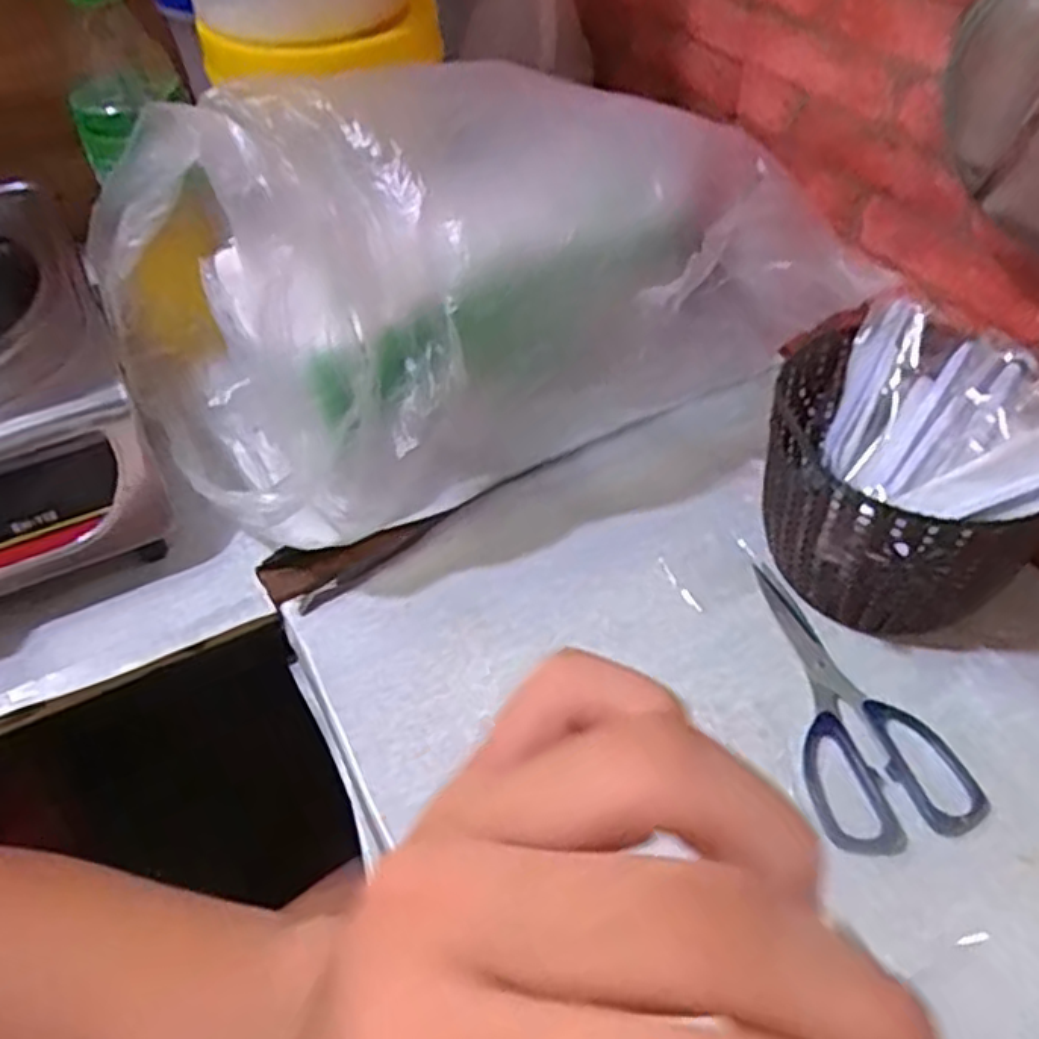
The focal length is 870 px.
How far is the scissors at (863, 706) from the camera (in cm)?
48.9
